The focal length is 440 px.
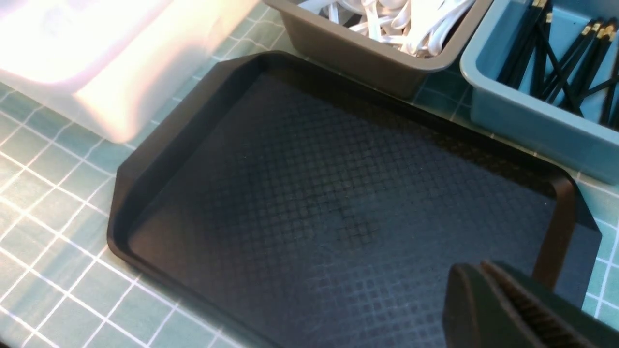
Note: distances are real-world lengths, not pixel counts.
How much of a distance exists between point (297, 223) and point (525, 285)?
348 millimetres

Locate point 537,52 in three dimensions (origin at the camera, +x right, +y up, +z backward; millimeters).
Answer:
(256, 152, -517)

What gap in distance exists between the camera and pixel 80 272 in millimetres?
416

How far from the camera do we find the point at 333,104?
1.675ft

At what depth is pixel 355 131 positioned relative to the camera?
0.492m

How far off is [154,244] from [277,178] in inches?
5.39

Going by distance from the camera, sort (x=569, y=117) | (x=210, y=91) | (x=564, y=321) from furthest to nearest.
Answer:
(x=210, y=91), (x=569, y=117), (x=564, y=321)

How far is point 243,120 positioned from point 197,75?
0.294 ft

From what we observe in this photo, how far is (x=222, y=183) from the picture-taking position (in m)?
0.460

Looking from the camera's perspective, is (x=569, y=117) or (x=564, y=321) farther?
(x=569, y=117)

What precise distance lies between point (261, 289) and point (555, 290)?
0.256m

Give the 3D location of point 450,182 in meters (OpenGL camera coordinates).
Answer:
(0.138, -0.001, -0.459)

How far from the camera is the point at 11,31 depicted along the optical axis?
1.573 ft

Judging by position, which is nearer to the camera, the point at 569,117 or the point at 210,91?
the point at 569,117

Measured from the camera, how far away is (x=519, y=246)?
0.424 meters

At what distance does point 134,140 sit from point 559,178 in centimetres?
45.4

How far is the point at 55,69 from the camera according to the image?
356 mm

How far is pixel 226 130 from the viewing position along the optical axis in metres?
0.494

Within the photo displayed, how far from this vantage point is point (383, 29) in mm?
484

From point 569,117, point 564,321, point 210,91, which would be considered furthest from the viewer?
point 210,91

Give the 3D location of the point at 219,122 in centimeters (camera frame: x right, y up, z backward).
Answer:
(-11.2, 6.8, -49.8)

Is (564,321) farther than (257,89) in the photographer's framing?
No

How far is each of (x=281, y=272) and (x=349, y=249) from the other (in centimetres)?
6.9
